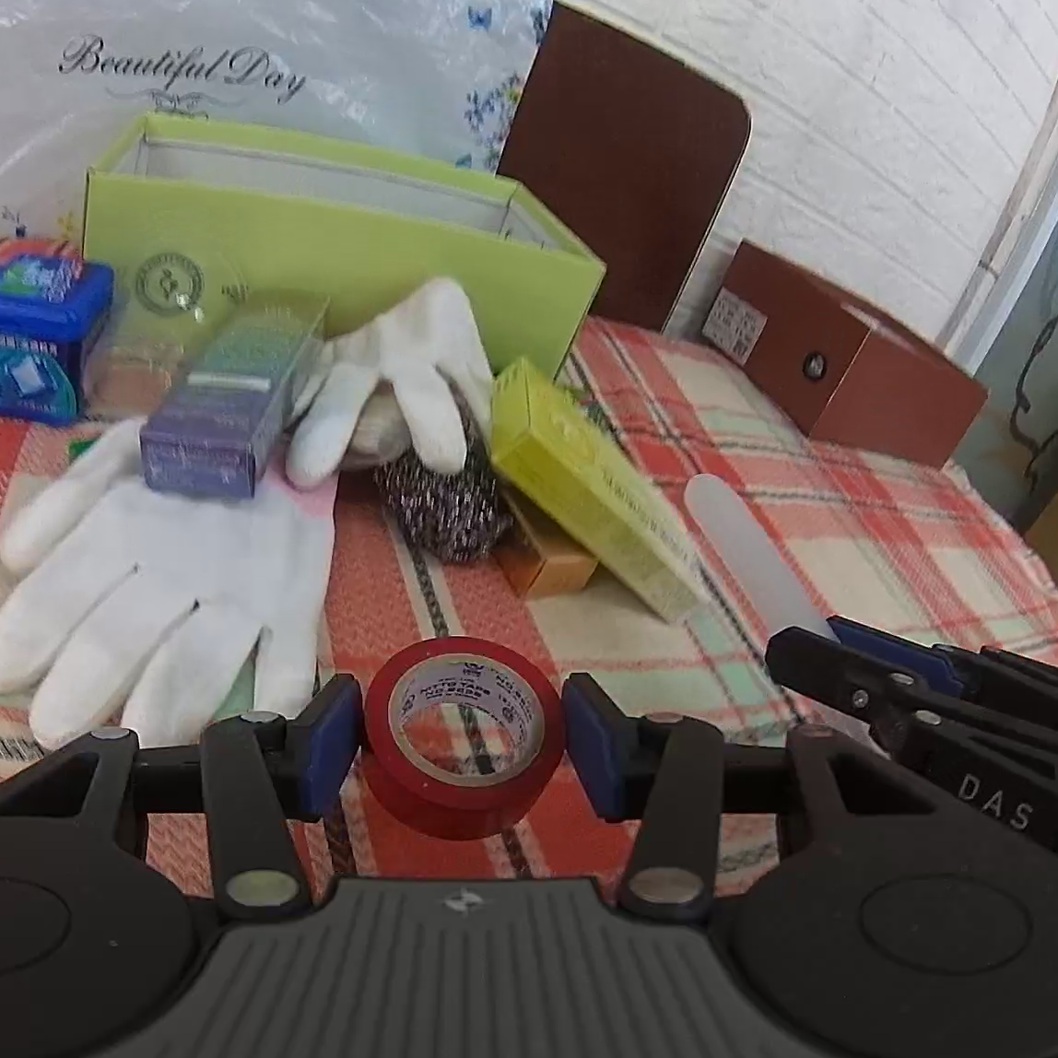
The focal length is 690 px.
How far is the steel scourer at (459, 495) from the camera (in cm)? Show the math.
Real size ≈ 4.3 cm
Endpoints: (401, 531), (495, 473)
Apparent size = √((495 − 401)² + (531 − 473)²) = 110 px
Distance from the camera = focal length × real size / apparent size = 690 × 4.3 / 110 = 27.0 cm
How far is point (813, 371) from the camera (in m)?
0.504
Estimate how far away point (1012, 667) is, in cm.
17.6
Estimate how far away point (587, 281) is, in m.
0.364
